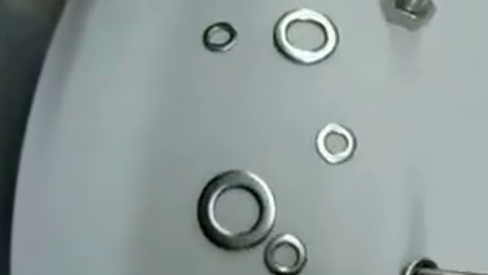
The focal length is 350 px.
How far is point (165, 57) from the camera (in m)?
0.17
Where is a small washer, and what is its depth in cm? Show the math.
Position in the image: (285, 240)
Edge pixels: (264, 254), (306, 254)
Apparent span = 306 - 264 = 42 px
Physical span ~ 1.9 cm
Depth = focal length * physical span / apparent span = 350 * 1.9 / 42 = 15.8 cm
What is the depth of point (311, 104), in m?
0.17
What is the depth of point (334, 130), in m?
0.17
